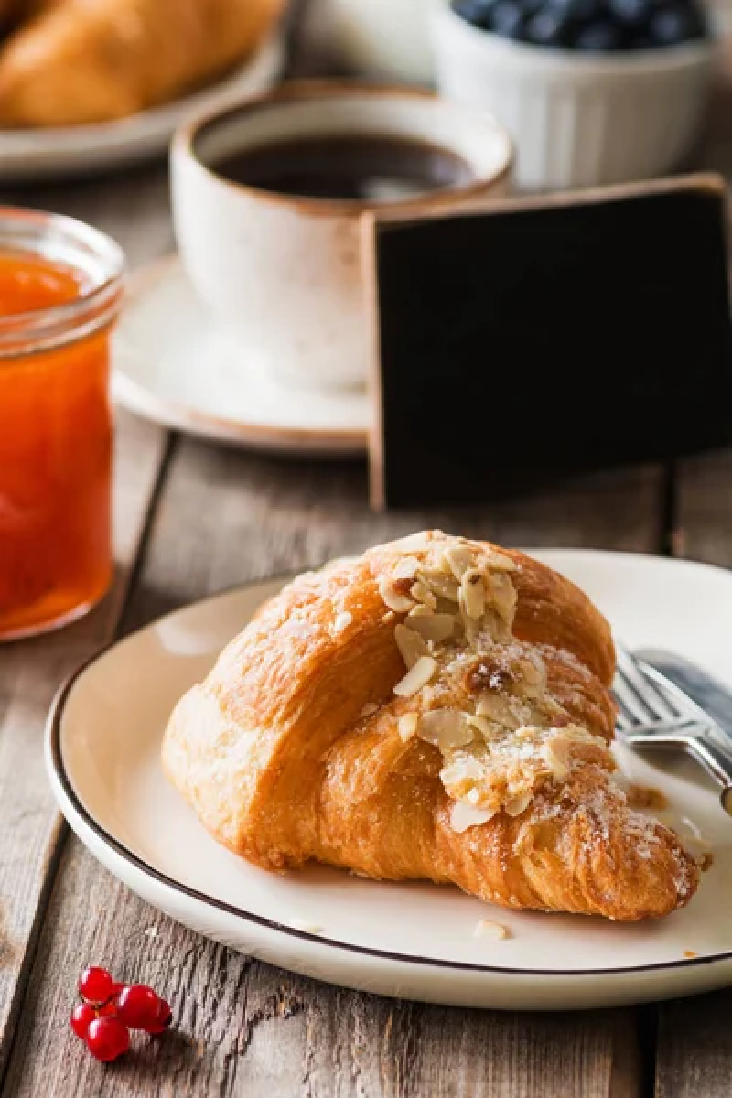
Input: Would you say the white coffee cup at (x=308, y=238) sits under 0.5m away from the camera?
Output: No.
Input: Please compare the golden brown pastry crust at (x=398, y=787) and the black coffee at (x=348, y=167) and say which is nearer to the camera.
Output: Looks like the golden brown pastry crust.
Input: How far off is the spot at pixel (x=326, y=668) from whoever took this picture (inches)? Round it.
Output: Depth: 22in.
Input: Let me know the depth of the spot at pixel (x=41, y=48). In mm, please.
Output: That's 915mm.
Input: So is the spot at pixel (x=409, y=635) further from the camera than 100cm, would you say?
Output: No.
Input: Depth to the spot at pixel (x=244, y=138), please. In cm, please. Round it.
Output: About 79cm.
